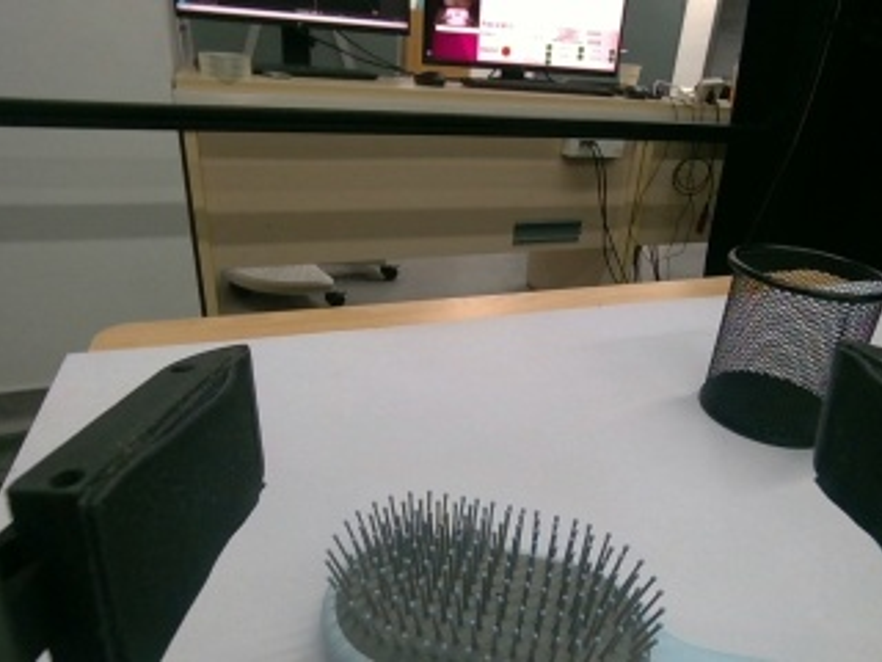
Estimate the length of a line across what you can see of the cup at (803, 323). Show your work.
Real span ~ 12.7 cm
Opposite edges: (778, 446), (818, 251)
Span in pixels = sqrt((818 - 778)**2 + (446 - 251)**2) = 199 px
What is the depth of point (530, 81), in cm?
179.7
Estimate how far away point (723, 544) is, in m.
0.27
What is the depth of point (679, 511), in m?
0.29
